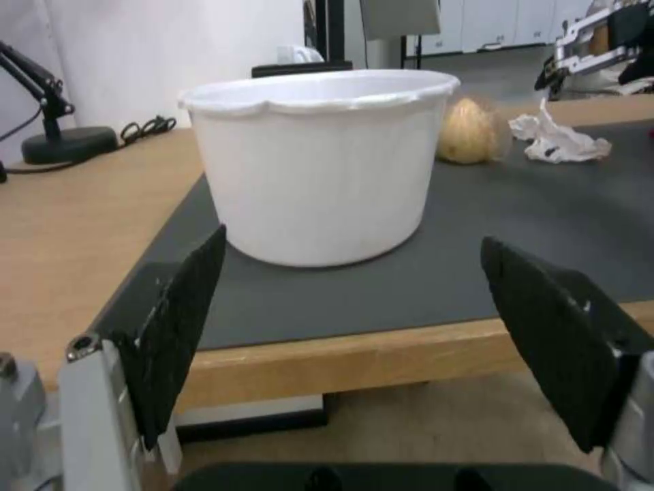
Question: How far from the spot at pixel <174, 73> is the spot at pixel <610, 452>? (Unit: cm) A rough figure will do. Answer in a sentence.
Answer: The 3D distance between the spot at pixel <610, 452> and the spot at pixel <174, 73> comes to 83 centimetres.

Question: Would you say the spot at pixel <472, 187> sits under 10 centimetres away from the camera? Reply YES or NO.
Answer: NO

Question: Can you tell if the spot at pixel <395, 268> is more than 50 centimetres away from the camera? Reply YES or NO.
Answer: NO

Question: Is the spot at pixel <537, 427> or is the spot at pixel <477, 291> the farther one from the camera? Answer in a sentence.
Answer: Between the spot at pixel <477, 291> and the spot at pixel <537, 427>, the one that lies farther from the camera is the spot at pixel <537, 427>.

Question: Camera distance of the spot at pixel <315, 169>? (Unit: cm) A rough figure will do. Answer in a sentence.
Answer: Seen from the camera, the spot at pixel <315, 169> lies at a depth of 20 centimetres.

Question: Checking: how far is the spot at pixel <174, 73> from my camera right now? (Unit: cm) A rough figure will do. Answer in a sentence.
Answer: The camera's distance to the spot at pixel <174, 73> comes out to 73 centimetres.

